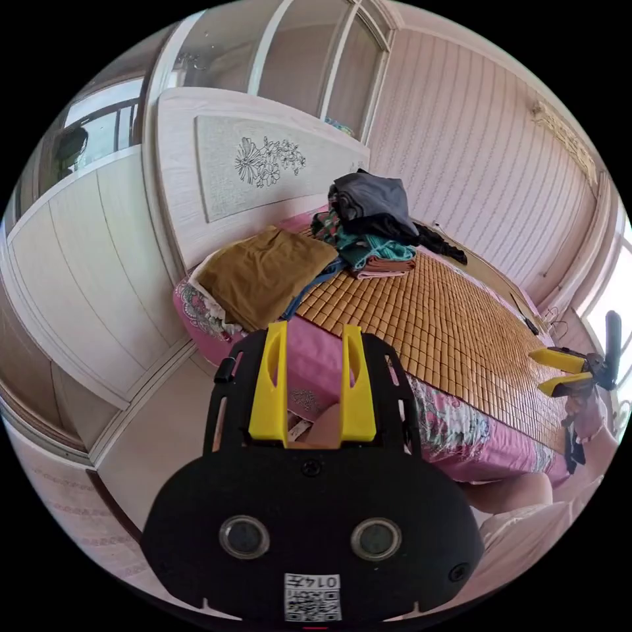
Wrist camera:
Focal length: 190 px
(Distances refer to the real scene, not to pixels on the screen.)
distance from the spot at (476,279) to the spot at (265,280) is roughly 1.290 metres
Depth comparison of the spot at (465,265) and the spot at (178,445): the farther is the spot at (465,265).
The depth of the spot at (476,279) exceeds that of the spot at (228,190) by 0.456 metres.
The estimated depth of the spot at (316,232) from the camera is 0.690 metres.
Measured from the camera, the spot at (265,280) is 0.416 metres away.
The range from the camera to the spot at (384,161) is 1.440 metres.
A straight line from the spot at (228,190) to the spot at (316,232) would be 0.372 metres long.
